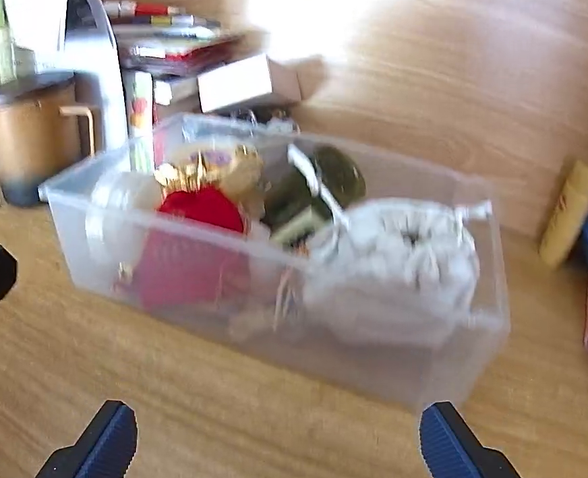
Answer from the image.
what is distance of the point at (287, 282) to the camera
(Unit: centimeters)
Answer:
About 18.3 cm.
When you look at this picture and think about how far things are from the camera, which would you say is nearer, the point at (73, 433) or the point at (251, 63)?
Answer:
the point at (73, 433)
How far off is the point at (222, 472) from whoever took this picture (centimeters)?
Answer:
The camera is 16.1 cm from the point at (222, 472).
